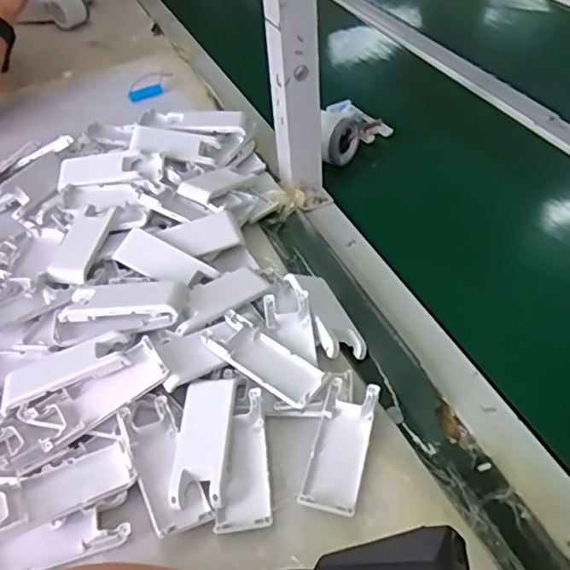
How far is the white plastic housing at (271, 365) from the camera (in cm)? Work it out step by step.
Endpoints: (207, 333), (309, 403)
True size ≈ 9.9 cm
Size in the image = √((309 - 207)² + (403 - 333)²) = 124 px
Focal length ≈ 580 px
Depth = focal length · true size / size in the image = 580 · 9.9 / 124 = 46.3 cm
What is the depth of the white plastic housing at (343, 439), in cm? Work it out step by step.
Endpoints: (340, 379), (313, 507)
True size ≈ 9.5 cm
Size in the image = √((340 - 313)² + (507 - 379)²) = 131 px
Depth = focal length · true size / size in the image = 580 · 9.5 / 131 = 42.1 cm
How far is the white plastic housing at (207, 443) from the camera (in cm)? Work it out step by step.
Endpoints: (196, 382), (180, 509)
True size ≈ 9.5 cm
Size in the image = √((196 - 180)² + (509 - 382)²) = 128 px
Depth = focal length · true size / size in the image = 580 · 9.5 / 128 = 43.0 cm
